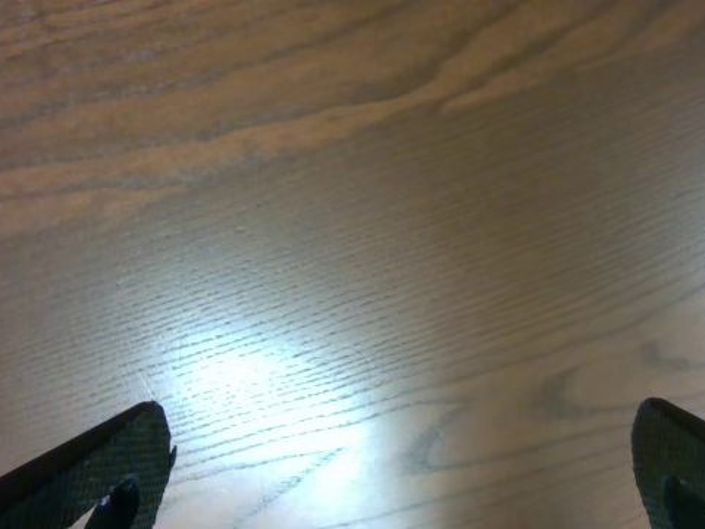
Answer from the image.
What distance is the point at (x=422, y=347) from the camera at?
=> 28.8 centimeters
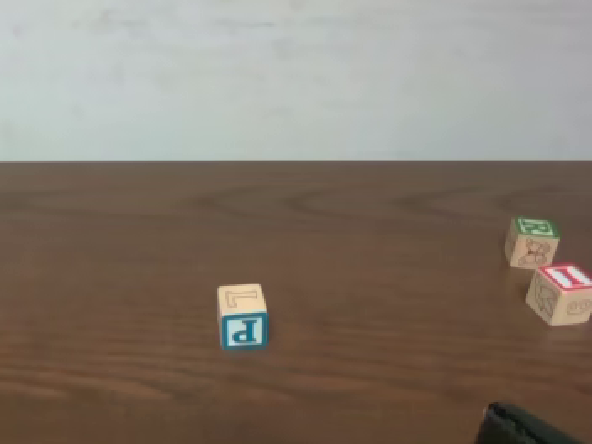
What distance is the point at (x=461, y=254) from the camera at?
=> 47.2 centimeters
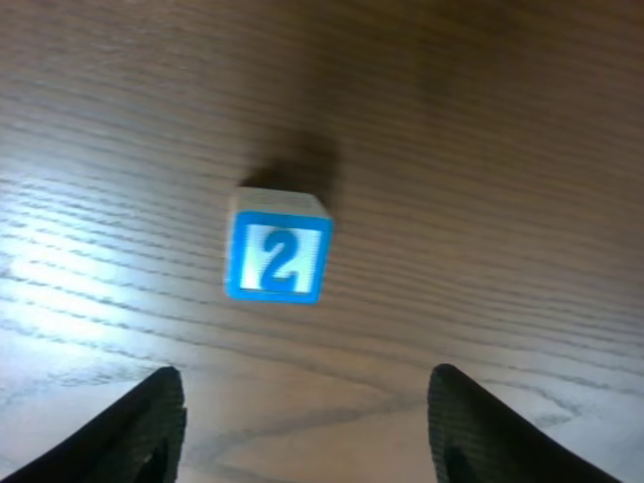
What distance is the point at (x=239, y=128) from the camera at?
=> 14.7 centimeters
